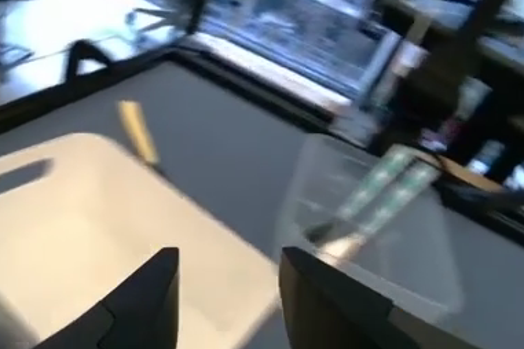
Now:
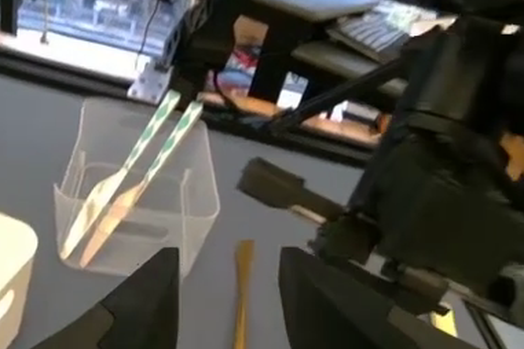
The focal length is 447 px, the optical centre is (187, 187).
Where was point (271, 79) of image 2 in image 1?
[468, 143]
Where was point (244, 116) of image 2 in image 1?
[457, 184]
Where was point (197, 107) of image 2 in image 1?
[430, 171]
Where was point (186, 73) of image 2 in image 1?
[401, 123]
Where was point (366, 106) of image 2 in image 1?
out of view
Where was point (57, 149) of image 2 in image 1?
[261, 172]
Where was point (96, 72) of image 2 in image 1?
[302, 99]
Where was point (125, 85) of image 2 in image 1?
[329, 120]
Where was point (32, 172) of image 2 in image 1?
[238, 191]
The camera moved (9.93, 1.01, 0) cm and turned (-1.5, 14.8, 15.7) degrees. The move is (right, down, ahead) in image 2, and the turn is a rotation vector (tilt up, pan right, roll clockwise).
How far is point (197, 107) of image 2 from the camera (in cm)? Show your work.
Same point in image 1: (430, 171)
Lens distortion: small
With the camera's turn undone = (430, 171) rotated by (1.5, -14.8, -15.7) degrees = (285, 117)
Parallax in x = 285 - 197 = 88 px
Pixels from centre = 285 - 187 = 98 px
Depth = (focal length · move right - pixels from centre · move ahead) / parallax = (447 · 9.93 - 98 · 0) / 88 = (4438.71 - 0) / 88 = 4438.71 / 88 = 50.4 cm
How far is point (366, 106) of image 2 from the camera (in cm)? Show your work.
Same point in image 1: out of view, so can't triangulate
Estimated depth ≈ 89.4 cm
